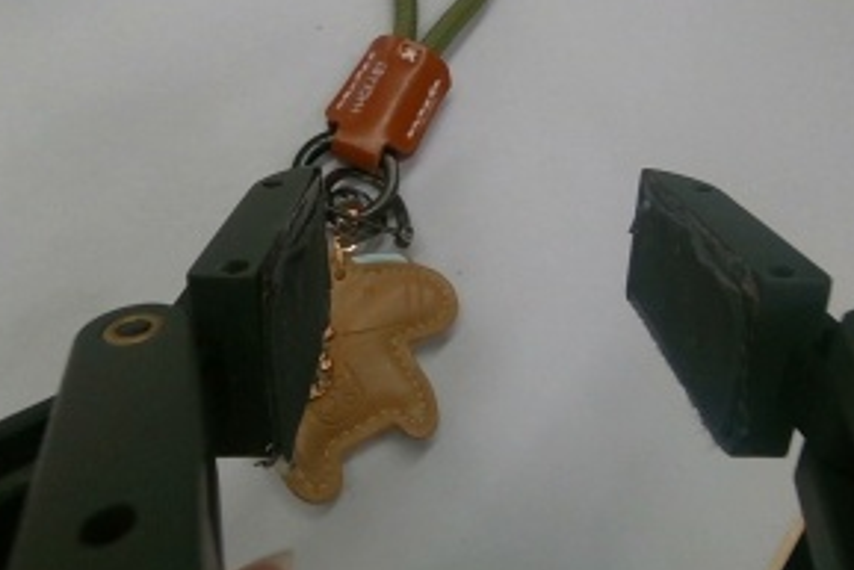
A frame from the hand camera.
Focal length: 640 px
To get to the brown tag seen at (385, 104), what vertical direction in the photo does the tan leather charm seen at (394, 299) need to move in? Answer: Up
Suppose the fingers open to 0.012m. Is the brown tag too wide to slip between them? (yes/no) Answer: Yes
